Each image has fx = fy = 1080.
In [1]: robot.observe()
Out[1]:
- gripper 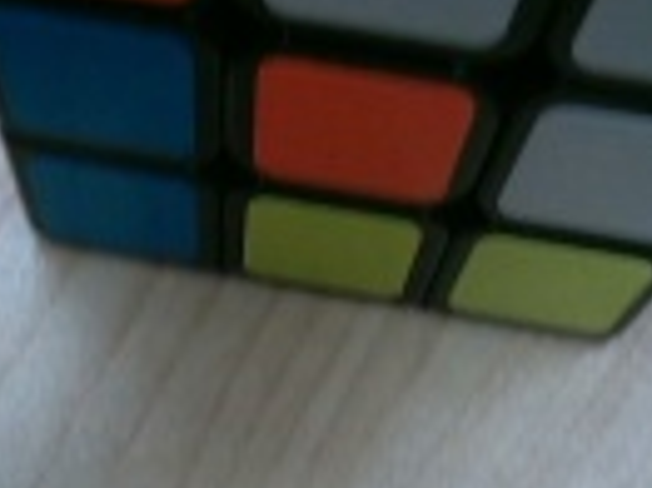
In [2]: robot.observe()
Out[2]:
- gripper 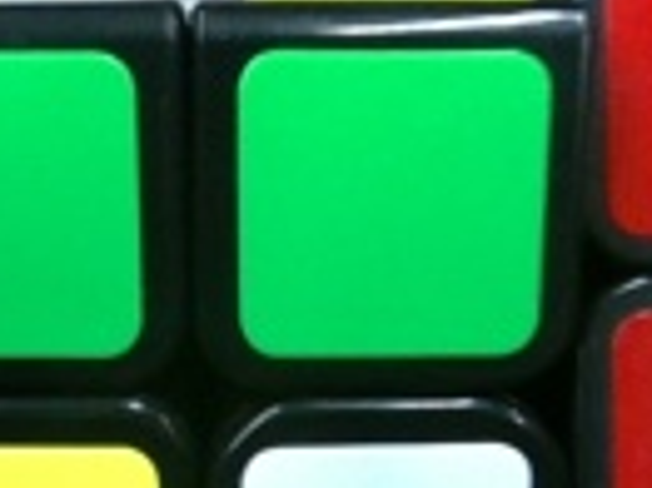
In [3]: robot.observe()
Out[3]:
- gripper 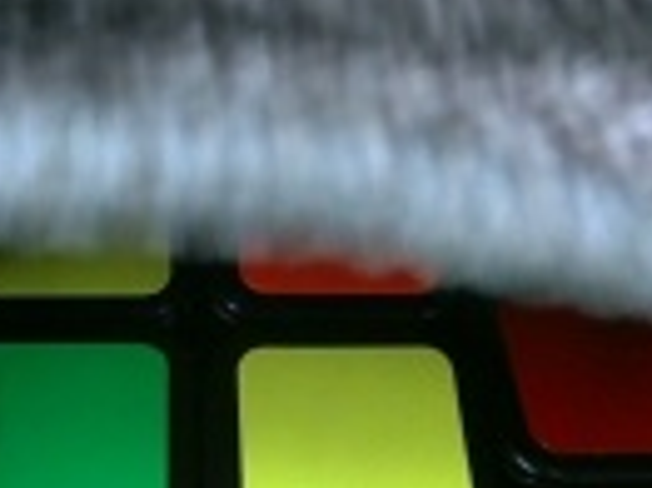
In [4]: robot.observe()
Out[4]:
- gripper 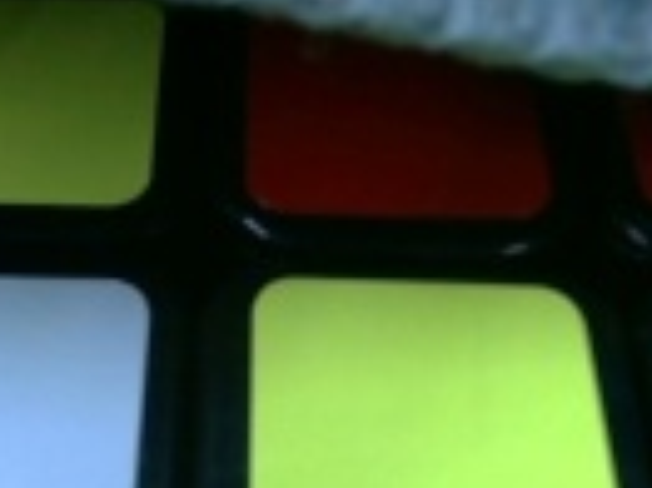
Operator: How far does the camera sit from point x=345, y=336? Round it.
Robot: It's about 6cm away.
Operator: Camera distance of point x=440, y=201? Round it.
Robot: Point x=440, y=201 sits about 7cm away.
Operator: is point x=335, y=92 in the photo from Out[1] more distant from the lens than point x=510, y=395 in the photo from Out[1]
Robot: No
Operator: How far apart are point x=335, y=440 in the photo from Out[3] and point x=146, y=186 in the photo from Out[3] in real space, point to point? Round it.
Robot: Close to 2cm.
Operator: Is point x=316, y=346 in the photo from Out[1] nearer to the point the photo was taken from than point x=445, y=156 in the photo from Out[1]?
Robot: No
